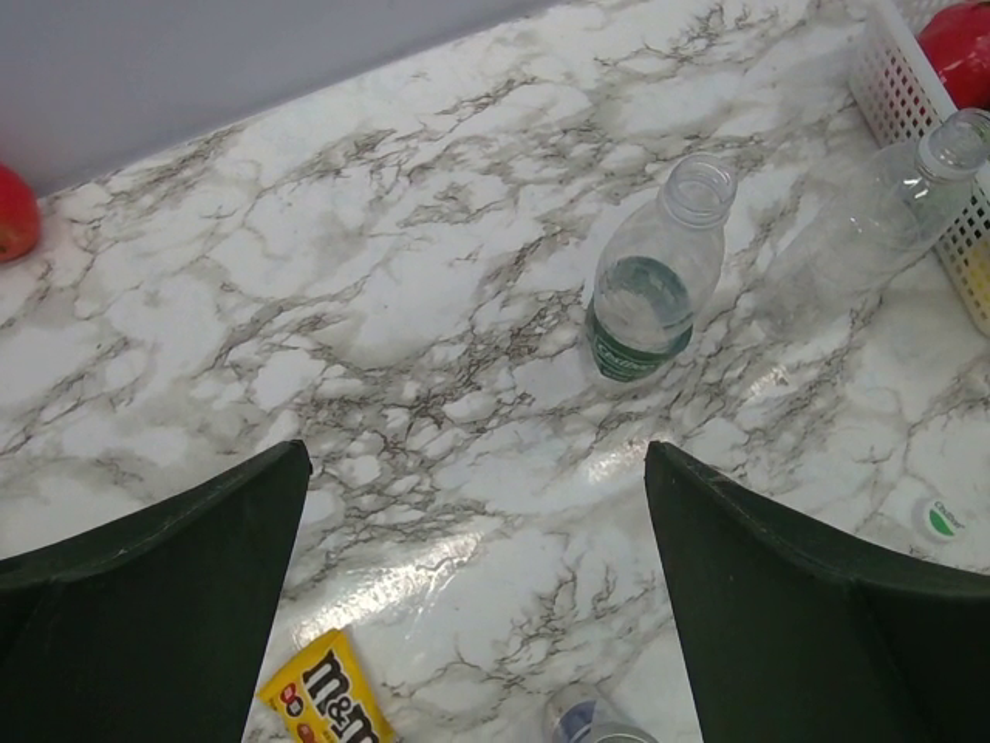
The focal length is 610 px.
Against the bottle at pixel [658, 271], in depth from the camera, the white plastic basket at pixel [899, 92] is farther.
The bottle is the target; the vertical direction the white plastic basket at pixel [899, 92] needs to travel in the image is down.
For the round red apple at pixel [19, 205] to get to the white plastic basket at pixel [899, 92], it must be dragged across the image to the right.
Vertical direction of the round red apple from the white plastic basket at pixel [899, 92] in the frame: down
Relative to the bottle, the round red apple in camera depth is farther.
Carrying the bottle to the white plastic basket at pixel [899, 92] means a horizontal move to the right in the frame.
